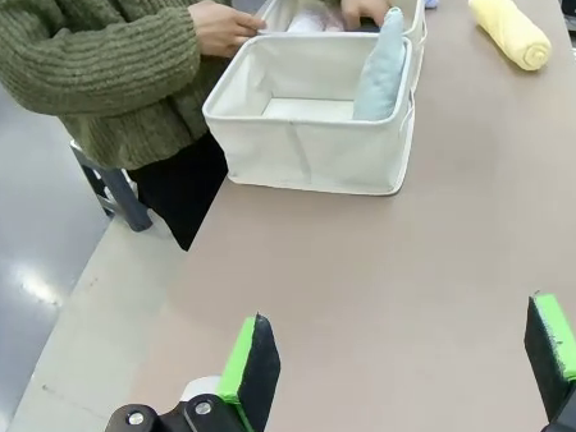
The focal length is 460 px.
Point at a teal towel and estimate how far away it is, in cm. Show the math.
Position in the image: (380, 78)
Endpoints: (365, 61), (401, 69)
Apparent size = √((401 − 365)² + (69 − 61)²) = 37 px
Real size ≈ 5.4 cm
Distance = focal length × real size ÷ apparent size = 460 × 5.4 ÷ 37 = 67.1 cm
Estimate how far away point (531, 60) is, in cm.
80.6
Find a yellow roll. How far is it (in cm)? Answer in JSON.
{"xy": [525, 45], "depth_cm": 78.5}
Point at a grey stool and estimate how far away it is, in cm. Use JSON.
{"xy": [124, 205], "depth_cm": 174.2}
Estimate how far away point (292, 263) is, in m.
0.62
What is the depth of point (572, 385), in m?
0.10
